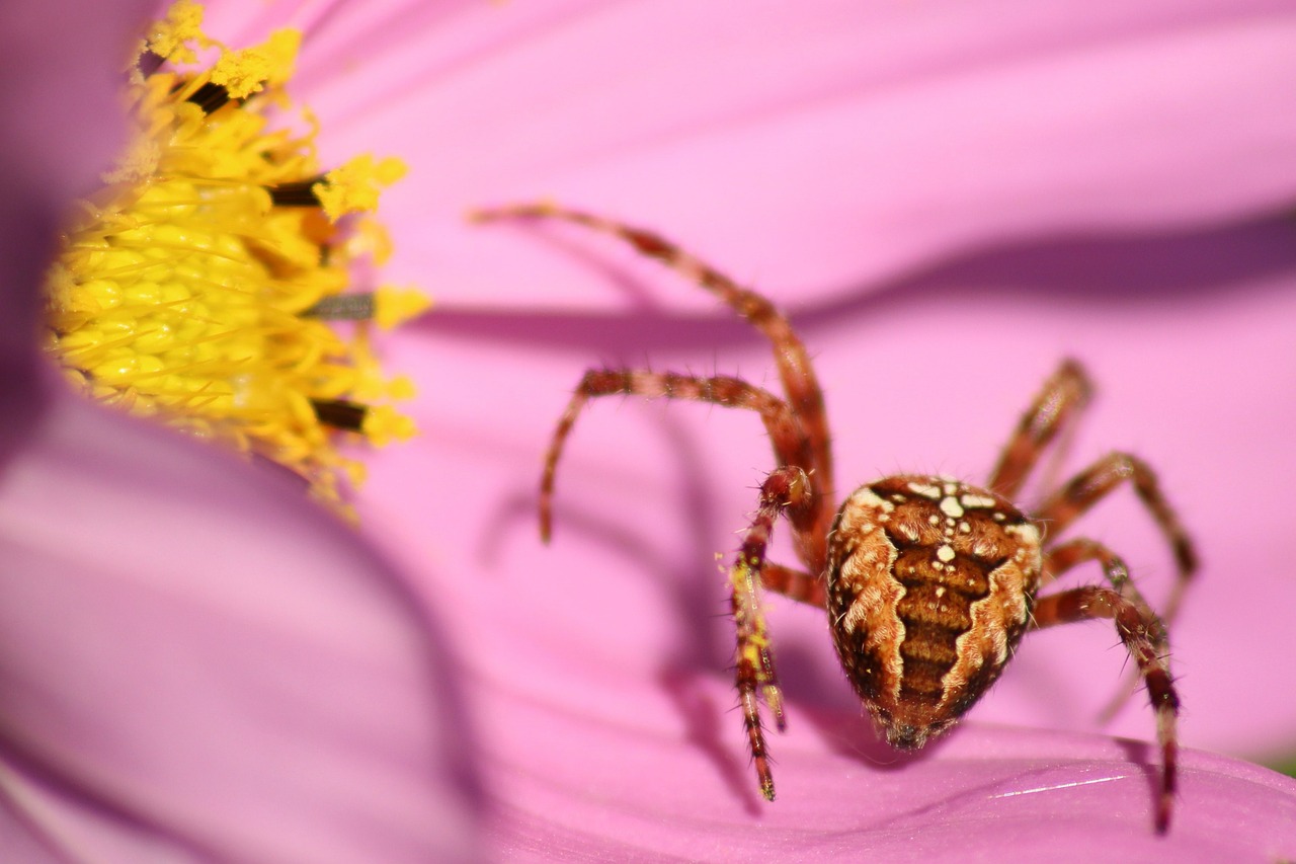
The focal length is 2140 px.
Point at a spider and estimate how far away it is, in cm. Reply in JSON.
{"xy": [899, 541], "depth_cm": 6.2}
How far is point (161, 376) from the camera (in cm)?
6.1
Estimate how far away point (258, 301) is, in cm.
6.4
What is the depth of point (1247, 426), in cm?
7.2
